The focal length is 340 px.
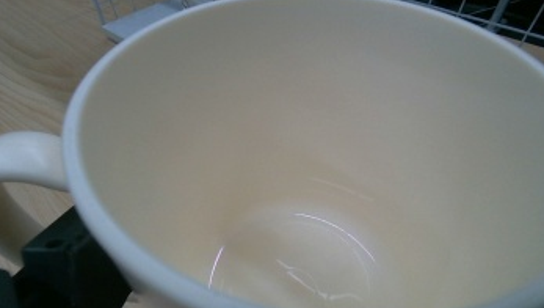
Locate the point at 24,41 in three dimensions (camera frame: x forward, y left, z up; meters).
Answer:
(0.370, 0.272, 0.123)

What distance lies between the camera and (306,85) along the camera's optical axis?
0.12m

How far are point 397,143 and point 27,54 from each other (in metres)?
0.39

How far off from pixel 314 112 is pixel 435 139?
4.3cm

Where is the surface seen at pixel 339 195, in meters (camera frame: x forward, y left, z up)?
(0.143, -0.028, -0.018)

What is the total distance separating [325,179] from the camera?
0.469ft

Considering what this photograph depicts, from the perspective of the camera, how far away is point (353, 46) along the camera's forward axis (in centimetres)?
10.9

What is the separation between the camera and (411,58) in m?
0.10

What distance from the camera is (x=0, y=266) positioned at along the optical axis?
19.1 cm

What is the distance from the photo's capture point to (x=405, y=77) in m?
0.11

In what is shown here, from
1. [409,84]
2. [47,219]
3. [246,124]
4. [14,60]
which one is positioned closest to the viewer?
[409,84]

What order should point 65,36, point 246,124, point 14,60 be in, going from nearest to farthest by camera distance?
1. point 246,124
2. point 14,60
3. point 65,36

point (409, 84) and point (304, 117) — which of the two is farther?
point (304, 117)

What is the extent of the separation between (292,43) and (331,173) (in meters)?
0.06

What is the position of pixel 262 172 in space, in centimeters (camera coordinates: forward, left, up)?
(14.3, 0.4, -0.8)

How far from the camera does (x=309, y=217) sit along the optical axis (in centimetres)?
14.9

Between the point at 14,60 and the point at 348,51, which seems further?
the point at 14,60

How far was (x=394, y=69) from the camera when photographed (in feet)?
0.35

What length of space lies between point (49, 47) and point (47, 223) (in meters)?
0.24

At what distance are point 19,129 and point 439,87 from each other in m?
0.31

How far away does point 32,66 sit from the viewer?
336 millimetres

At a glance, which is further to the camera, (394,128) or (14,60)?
(14,60)

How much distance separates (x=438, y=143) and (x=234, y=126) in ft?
0.22
